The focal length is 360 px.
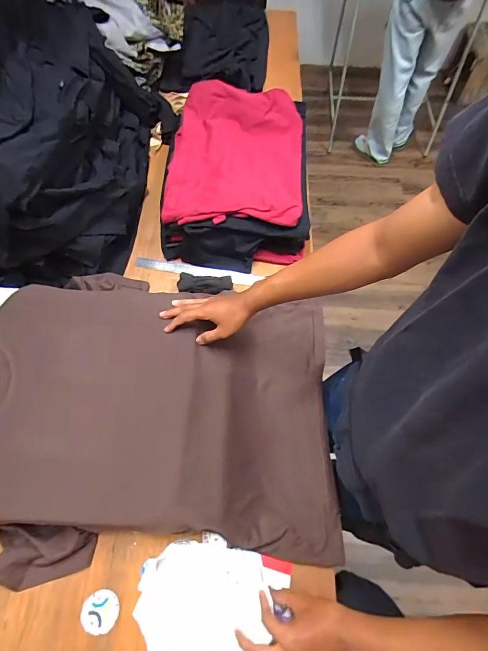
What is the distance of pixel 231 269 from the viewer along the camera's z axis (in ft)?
2.869

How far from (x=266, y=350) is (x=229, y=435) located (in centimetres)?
20.3

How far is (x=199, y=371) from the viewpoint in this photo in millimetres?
653

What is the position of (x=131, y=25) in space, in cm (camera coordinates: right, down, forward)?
(-31.8, -84.5, 100.6)

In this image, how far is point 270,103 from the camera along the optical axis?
3.289 ft

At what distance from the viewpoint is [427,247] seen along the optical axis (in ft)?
1.356

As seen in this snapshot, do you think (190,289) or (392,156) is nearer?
(190,289)

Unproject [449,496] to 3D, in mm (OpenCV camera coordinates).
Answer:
(180, 149, 312)

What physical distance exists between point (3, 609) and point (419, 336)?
751 millimetres

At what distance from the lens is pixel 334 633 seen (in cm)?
46.0

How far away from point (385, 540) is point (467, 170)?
0.489 metres

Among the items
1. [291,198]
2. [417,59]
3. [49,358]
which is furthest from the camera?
[417,59]

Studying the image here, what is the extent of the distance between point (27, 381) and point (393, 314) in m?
1.524

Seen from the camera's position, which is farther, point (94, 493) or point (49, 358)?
point (49, 358)

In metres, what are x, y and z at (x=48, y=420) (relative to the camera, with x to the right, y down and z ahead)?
(-0.324, 0.158, 0.590)

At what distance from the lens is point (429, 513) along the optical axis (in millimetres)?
341

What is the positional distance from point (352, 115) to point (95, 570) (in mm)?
2640

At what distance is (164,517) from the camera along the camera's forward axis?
553mm

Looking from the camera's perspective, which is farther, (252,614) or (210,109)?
(210,109)

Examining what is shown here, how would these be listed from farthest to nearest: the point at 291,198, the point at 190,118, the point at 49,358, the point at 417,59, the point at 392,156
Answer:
the point at 392,156, the point at 417,59, the point at 190,118, the point at 291,198, the point at 49,358

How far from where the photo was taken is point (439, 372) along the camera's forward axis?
0.338 m

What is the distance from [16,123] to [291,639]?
0.927 metres

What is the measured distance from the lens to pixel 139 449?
58.5 cm
